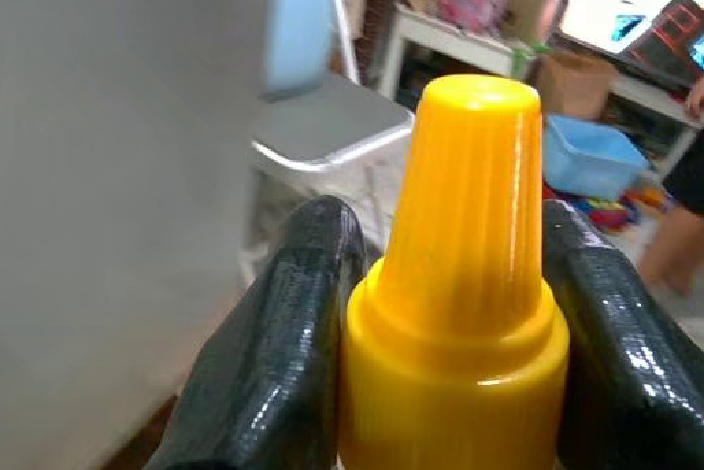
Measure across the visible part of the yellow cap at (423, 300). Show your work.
True size ≈ 2.6 cm
Edges: (350, 298), (558, 305)
Apparent size = √((558 - 350)² + (305 - 298)²) = 208 px
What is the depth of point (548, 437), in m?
0.068
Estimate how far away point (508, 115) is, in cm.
6.1
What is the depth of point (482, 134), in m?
0.061
